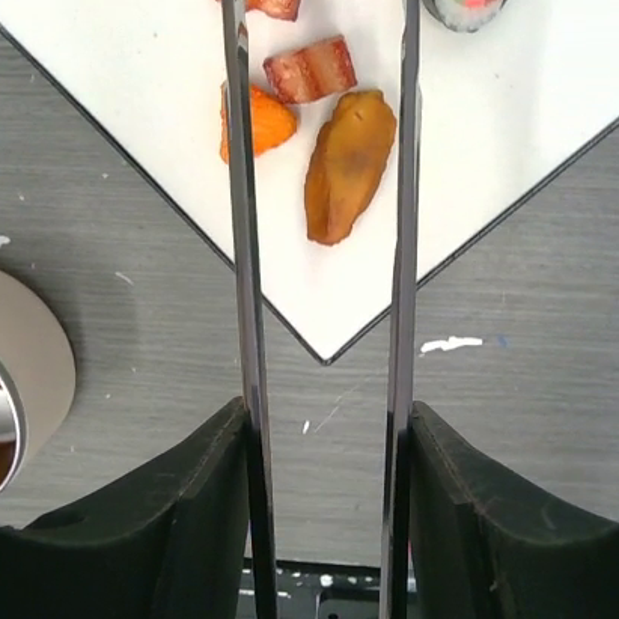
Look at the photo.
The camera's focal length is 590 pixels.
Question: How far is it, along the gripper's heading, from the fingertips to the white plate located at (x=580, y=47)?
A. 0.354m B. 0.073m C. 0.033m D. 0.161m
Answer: D

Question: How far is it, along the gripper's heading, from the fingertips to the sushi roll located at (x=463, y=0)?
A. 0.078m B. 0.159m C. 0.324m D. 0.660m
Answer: B

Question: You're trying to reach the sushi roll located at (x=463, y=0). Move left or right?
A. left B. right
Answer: B

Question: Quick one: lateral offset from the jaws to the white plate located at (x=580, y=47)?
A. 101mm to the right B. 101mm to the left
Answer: A

